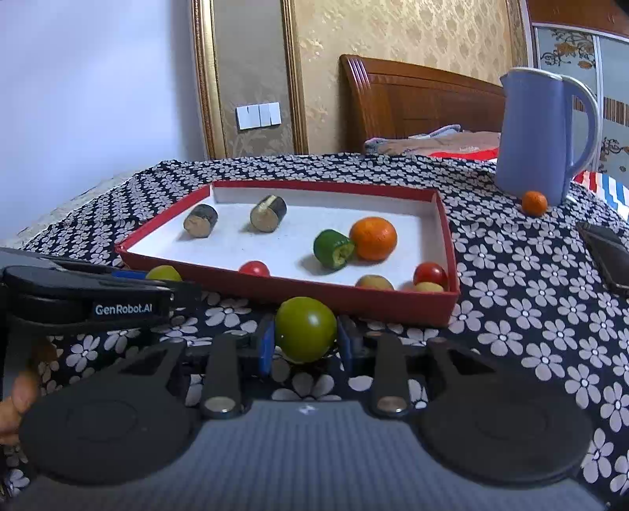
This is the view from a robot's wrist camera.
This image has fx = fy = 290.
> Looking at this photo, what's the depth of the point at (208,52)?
approximately 33.4 in
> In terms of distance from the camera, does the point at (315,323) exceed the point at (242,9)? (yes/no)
no
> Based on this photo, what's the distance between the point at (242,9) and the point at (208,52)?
approximately 9.5 in
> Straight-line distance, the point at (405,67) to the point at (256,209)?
approximately 56.1 in
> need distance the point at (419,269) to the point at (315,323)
approximately 5.0 in
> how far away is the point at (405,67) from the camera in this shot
approximately 49.7 in
